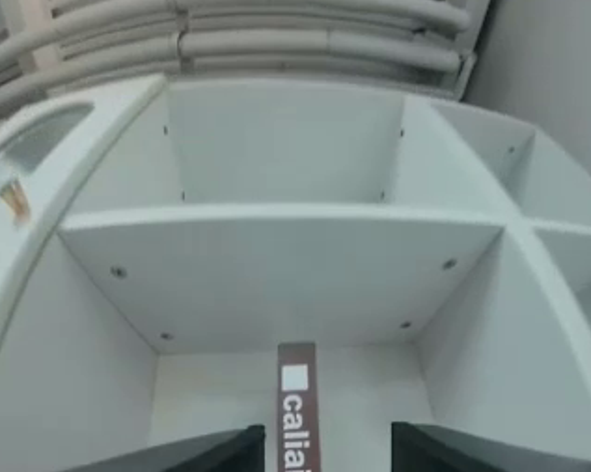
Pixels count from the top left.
Question: Under 1900mm from the camera, pixel (336,28)?
Options: Yes | No
Answer: Yes

Question: Is the distance from the camera to pixel (541,99) smaller than the distance from the camera to pixel (217,178)?
Options: No | Yes
Answer: No

Question: What is the distance between pixel (336,28) and pixel (330,111), measured point to point?
Options: 744mm | 200mm | 386mm
Answer: 744mm

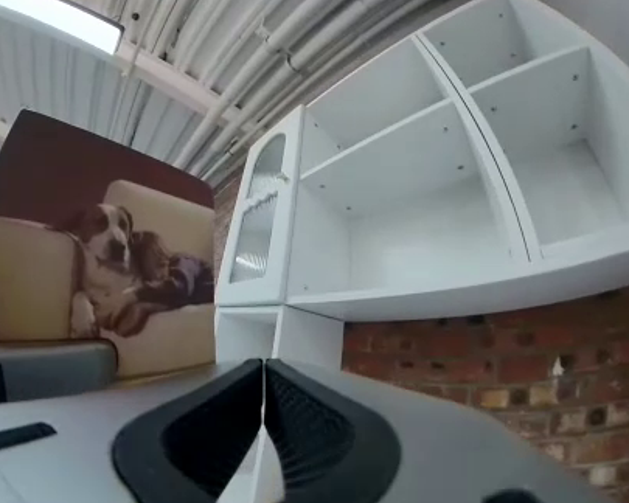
Question: Under 1000mm from the camera, pixel (407,334)?
Options: Yes | No
Answer: Yes

Question: What is the distance between pixel (469,236) and pixel (322,208), measured point to point?
Options: 228mm | 141mm | 372mm
Answer: 372mm

